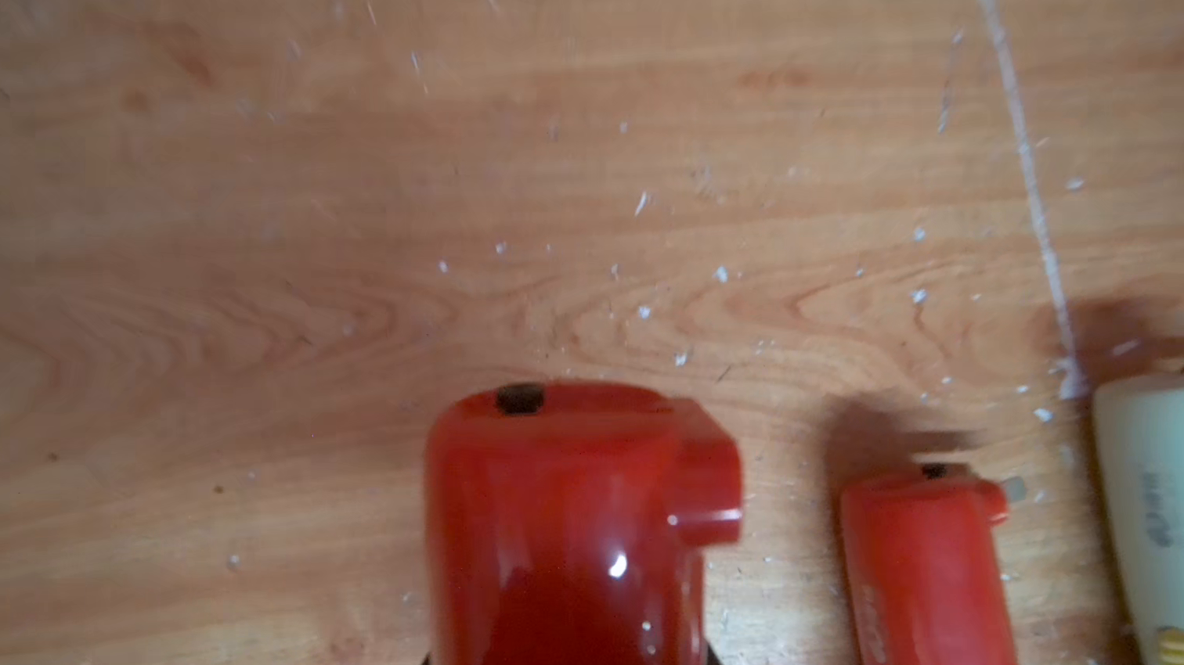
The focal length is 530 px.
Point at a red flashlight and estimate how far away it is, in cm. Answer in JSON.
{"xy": [565, 561], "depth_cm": 5.8}
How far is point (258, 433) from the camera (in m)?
0.160
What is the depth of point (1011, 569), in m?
0.171
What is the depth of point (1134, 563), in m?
0.157
